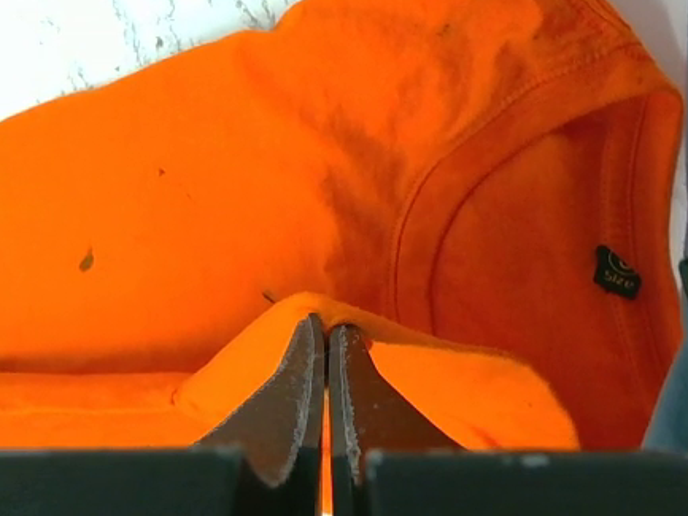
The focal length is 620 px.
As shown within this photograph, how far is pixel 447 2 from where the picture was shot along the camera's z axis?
227 mm

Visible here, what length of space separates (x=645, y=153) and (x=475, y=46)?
0.071 m

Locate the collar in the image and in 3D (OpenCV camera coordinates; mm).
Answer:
[417,237], at (31, -9, 269)

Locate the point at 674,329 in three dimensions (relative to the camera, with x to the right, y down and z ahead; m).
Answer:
(0.115, 0.025, 0.217)

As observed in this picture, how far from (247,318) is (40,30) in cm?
22.9

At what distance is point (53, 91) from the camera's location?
0.385 metres

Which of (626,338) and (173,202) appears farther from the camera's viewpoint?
(173,202)

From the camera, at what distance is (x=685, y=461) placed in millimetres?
34

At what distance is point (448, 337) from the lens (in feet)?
0.896

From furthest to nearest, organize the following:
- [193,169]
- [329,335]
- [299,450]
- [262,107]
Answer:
[193,169], [262,107], [329,335], [299,450]

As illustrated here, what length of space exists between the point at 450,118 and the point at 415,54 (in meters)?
0.028

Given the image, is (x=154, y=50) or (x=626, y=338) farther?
(x=154, y=50)

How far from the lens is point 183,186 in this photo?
32.8 centimetres

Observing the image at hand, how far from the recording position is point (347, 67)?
25.1 centimetres

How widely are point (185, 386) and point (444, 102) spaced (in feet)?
0.664

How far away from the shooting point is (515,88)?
22.0 centimetres

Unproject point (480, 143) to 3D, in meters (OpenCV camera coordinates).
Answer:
(0.052, -0.044, 0.239)

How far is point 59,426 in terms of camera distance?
1.278 feet
